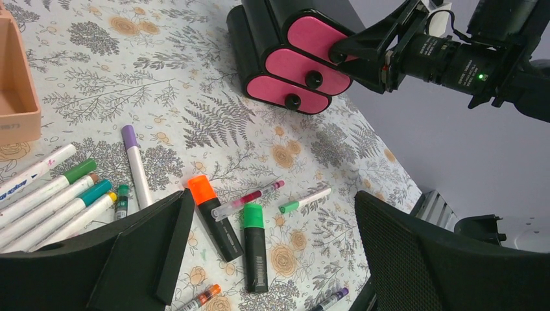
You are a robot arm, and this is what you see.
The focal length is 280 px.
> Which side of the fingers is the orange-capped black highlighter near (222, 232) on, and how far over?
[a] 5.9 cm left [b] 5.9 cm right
a
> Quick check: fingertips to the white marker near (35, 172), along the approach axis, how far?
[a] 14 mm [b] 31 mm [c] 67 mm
c
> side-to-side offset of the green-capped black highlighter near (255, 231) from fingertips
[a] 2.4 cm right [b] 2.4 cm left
b
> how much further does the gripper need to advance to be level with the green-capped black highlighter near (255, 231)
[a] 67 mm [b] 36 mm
a
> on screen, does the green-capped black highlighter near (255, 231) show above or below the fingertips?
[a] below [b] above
a
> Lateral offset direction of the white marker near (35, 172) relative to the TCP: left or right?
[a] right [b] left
b
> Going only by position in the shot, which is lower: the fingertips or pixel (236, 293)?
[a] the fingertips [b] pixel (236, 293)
b
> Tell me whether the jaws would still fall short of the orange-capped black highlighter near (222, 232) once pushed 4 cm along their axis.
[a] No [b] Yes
b
